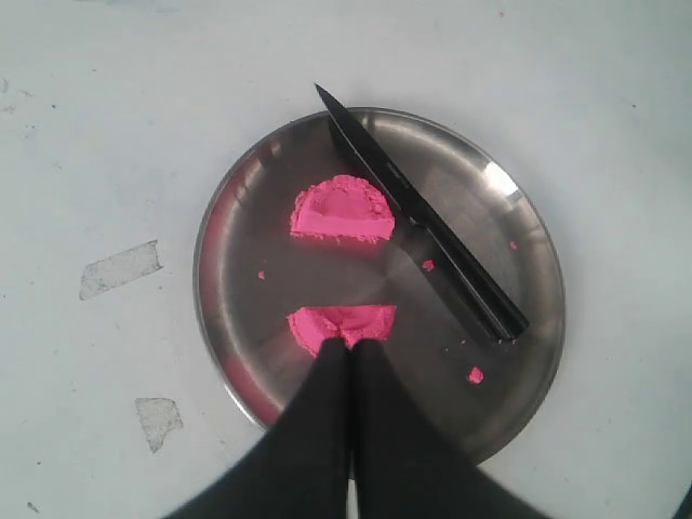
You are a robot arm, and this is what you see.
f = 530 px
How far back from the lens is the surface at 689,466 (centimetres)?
Approx. 37.8cm.

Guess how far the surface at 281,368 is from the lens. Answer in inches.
Approx. 13.3in.

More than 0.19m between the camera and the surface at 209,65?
Yes.

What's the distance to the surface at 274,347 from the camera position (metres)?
Approx. 0.341m.

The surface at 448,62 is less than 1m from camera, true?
Yes.

